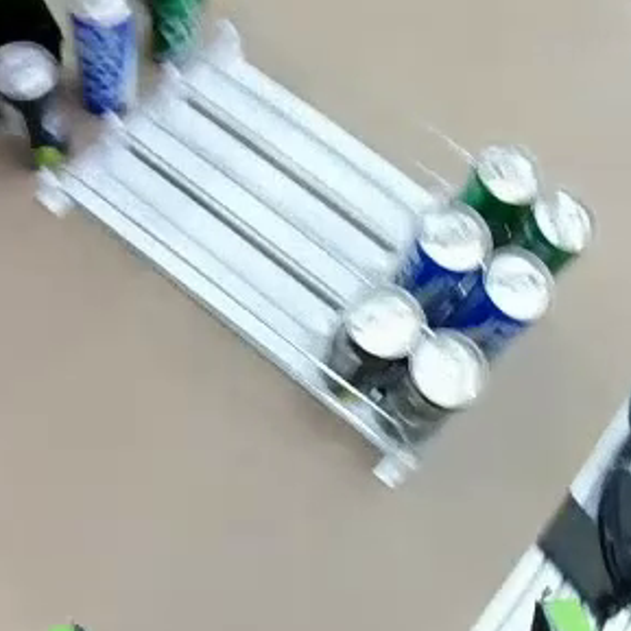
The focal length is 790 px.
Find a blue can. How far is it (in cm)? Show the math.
Location: (507, 302)
Endpoints: (480, 281), (531, 322)
Apparent size = sqrt((531 - 480)^2 + (322 - 281)^2) = 65 px
Real size ≈ 4.4 cm
Distance from the camera = focal length * real size / apparent size = 790 * 4.4 / 65 = 53.5 cm
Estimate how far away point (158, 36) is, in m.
0.672
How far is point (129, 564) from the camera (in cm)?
57.3
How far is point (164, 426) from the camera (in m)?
0.604
